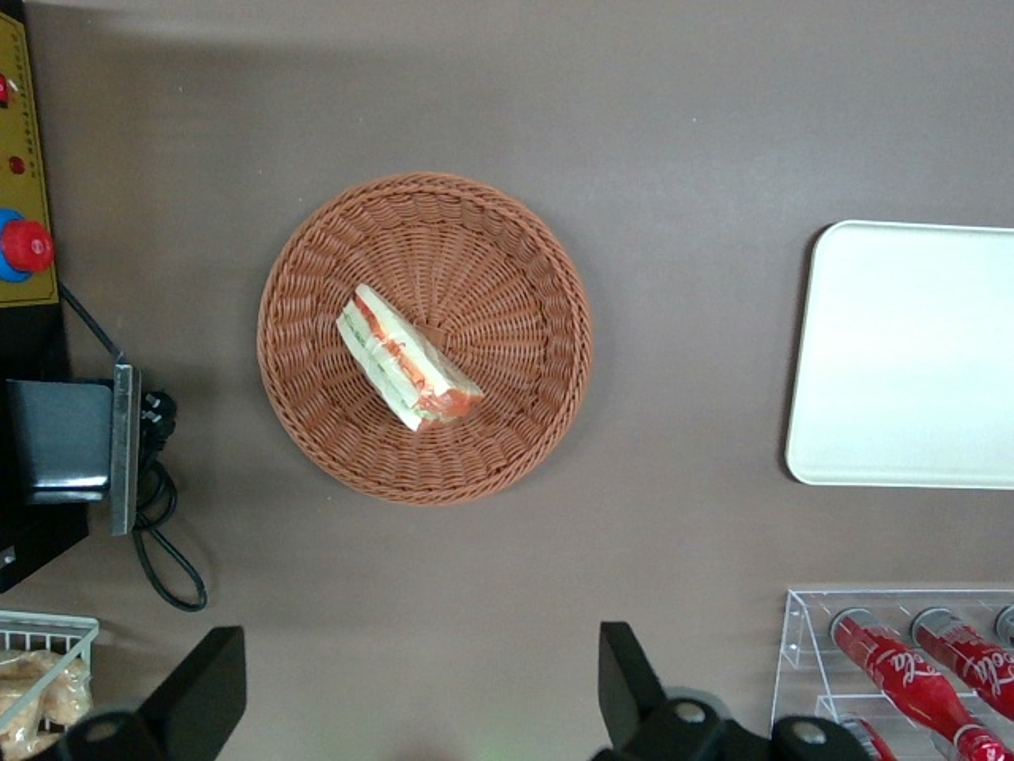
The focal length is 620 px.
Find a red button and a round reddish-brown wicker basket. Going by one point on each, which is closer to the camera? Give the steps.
Red button: pixel (21, 238), depth ≈ 48.5 cm
Round reddish-brown wicker basket: pixel (317, 411), depth ≈ 57.0 cm
Comparison: 48.5 < 57.0
Closer: red button
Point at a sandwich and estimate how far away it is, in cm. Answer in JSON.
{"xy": [404, 362], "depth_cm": 49.1}
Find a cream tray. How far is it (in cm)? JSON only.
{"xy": [911, 355], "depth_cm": 61.1}
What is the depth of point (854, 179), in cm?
57.7
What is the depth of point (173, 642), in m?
0.64
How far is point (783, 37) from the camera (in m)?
0.55
